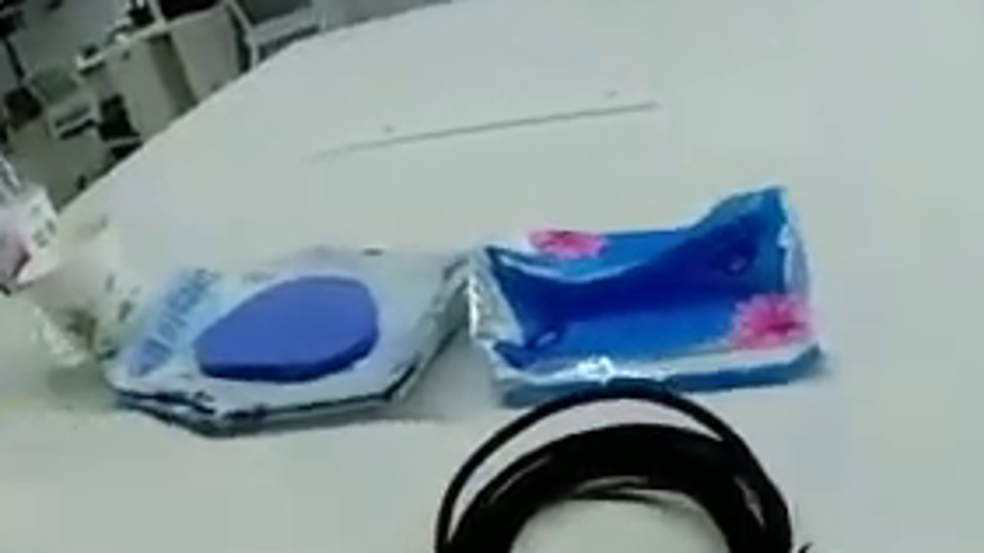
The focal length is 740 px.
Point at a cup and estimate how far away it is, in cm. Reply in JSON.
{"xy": [85, 281], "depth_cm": 36.1}
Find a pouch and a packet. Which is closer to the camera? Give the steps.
Pouch: at (285, 334), depth: about 35.7 cm
Packet: at (656, 285), depth: about 29.9 cm
Compare the depths: 29.9 < 35.7
Closer: packet
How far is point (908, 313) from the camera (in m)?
0.27
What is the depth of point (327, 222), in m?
0.49
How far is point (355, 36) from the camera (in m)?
1.09
